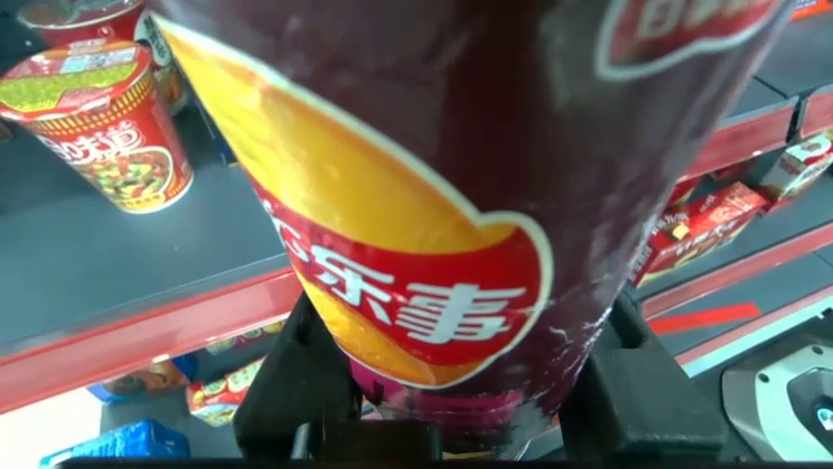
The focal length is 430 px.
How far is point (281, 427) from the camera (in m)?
0.068
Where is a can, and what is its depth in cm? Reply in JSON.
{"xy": [80, 95], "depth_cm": 25.9}
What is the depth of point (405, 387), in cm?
7.0
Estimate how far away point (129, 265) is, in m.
0.287
